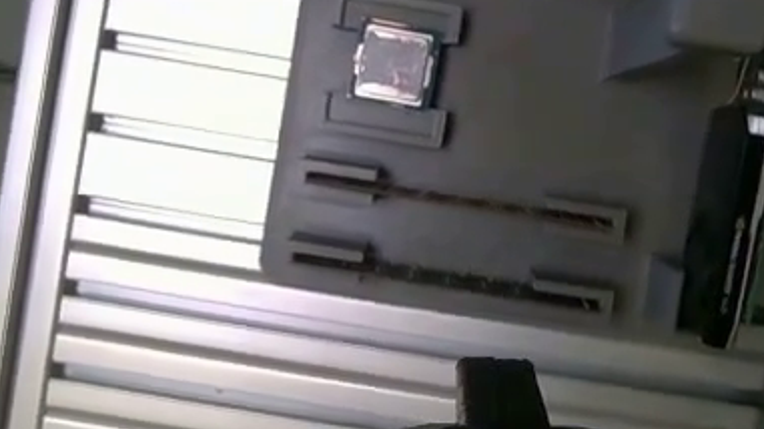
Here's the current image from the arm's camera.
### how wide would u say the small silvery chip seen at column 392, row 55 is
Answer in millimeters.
35 millimeters

